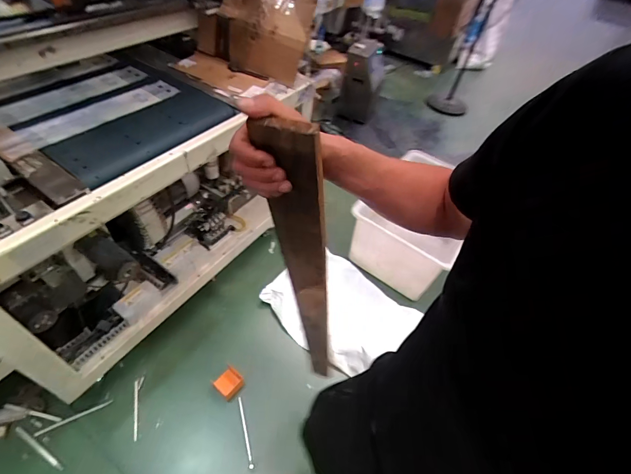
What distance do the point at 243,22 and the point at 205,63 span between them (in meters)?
0.231

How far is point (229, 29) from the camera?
4.479 feet

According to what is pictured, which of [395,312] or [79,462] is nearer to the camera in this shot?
[79,462]

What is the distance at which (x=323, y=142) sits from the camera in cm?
36.5

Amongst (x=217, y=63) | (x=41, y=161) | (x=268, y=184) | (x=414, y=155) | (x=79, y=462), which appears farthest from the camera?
(x=414, y=155)

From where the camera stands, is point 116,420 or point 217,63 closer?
point 116,420

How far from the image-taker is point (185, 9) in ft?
4.210

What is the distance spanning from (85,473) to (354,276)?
1384 mm

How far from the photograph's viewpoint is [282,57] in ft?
5.240

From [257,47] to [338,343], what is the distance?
4.594 ft

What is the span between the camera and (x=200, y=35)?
148.5 centimetres

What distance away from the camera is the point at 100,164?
0.919 m

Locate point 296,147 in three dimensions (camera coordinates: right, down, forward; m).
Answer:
(-0.019, -0.087, 0.317)

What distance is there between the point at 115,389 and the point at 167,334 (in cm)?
27.3

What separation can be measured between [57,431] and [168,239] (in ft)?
2.710

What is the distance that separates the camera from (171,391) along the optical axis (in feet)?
4.309

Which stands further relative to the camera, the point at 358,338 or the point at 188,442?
the point at 358,338

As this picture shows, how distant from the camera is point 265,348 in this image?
1509 mm

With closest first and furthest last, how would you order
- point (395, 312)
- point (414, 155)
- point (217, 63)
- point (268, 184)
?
point (268, 184) → point (217, 63) → point (395, 312) → point (414, 155)

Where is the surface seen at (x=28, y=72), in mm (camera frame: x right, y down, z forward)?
(-946, -539, 1023)

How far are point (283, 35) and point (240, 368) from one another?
55.48 inches

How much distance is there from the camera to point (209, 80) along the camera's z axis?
4.389 ft

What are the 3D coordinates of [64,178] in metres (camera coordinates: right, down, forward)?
(-0.651, -0.151, 0.817)
